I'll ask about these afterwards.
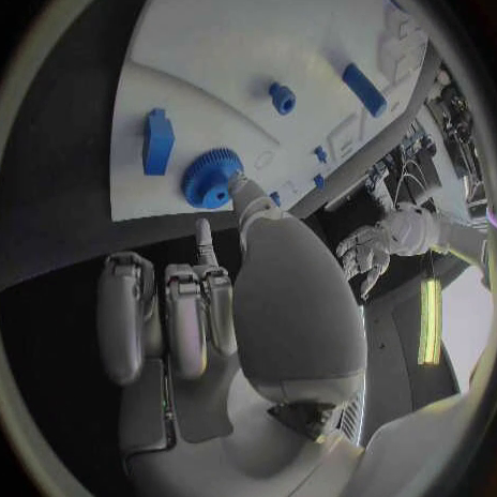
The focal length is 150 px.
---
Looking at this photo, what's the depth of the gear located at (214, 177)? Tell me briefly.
That's 11.4 cm.
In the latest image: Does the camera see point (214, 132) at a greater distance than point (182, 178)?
no
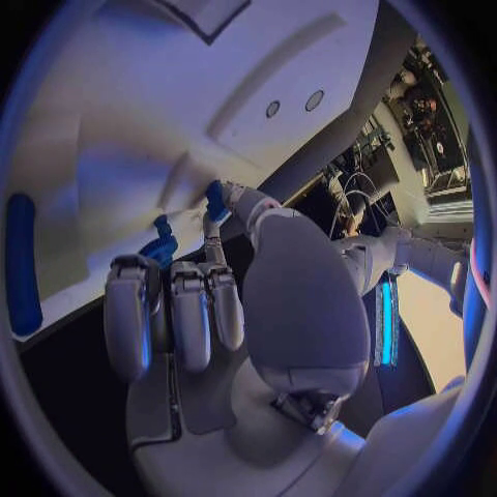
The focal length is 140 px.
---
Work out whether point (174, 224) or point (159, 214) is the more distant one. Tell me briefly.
Point (174, 224) is more distant.
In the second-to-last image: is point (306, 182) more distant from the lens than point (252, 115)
yes
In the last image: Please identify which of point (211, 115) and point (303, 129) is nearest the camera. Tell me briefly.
Point (211, 115), it seems.
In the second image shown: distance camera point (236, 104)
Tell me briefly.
Close to 6.8 cm.
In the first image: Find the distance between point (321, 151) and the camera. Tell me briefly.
18.0 cm or so.
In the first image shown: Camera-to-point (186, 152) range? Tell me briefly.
Maybe 9.5 cm.
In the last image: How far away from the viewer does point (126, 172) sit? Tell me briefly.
Depth: 5.8 cm.
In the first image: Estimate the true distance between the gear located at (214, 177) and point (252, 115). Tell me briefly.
Around 5.1 cm.
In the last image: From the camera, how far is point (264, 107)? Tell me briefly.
Estimated at 7.9 cm.
